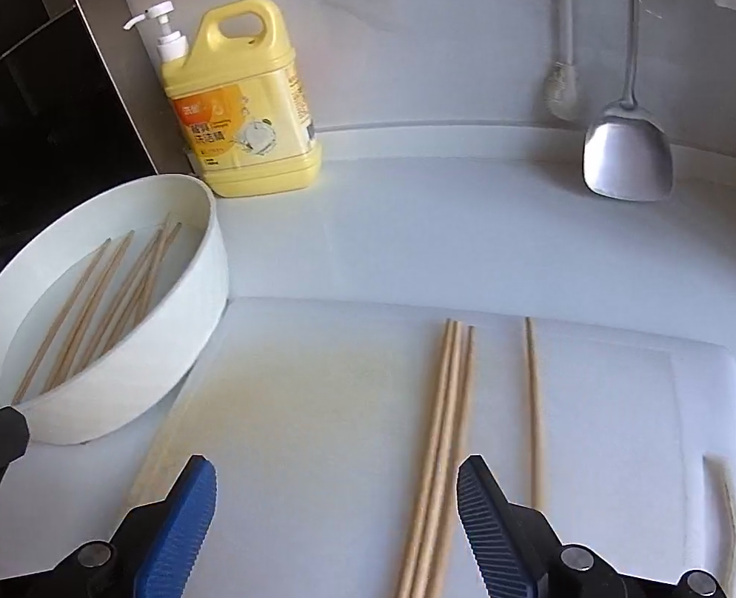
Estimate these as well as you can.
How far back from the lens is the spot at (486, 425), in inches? It's roughly 9.9 in from the lens.
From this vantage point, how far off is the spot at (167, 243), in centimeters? The depth is 42.5 cm.
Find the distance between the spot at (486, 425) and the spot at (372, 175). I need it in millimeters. About 327 mm apart.
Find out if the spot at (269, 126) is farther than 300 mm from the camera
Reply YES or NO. YES
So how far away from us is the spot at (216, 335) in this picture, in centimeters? It's about 34.2 cm away.
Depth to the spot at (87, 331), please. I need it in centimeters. 35.8 cm or so.
